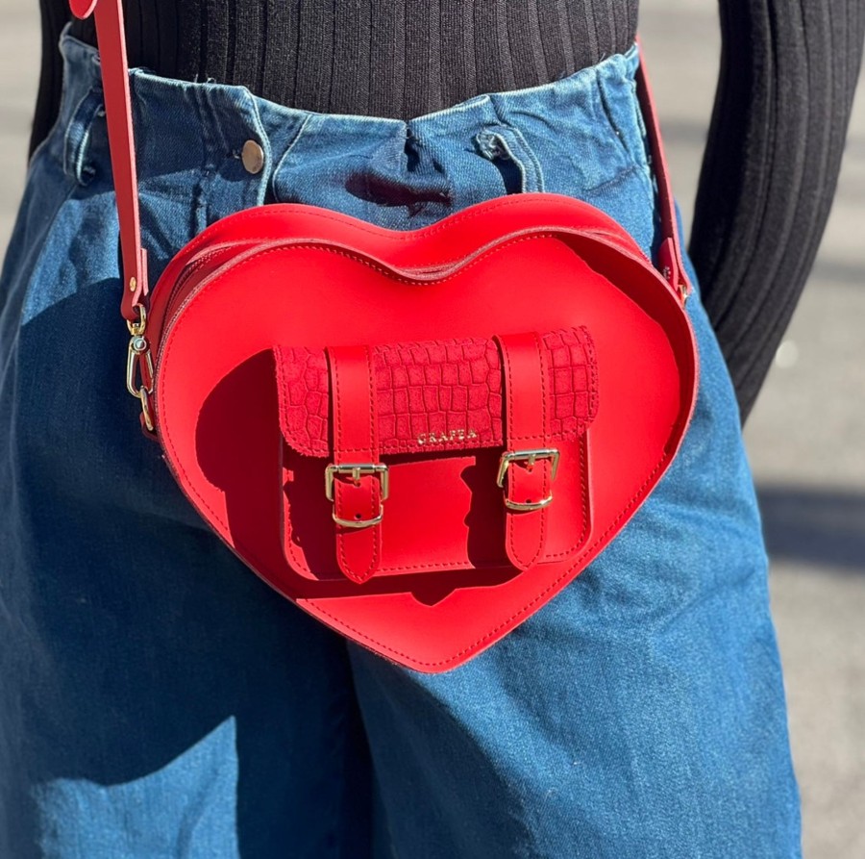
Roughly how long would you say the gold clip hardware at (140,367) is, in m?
0.058 meters.
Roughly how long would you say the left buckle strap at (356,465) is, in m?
0.107 meters.
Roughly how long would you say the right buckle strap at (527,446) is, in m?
0.106 meters.
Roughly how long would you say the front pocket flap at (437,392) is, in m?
0.144 meters.
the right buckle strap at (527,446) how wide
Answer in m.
0.022 meters.
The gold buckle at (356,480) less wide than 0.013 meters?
Nope.
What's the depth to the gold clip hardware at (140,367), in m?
0.823 meters.
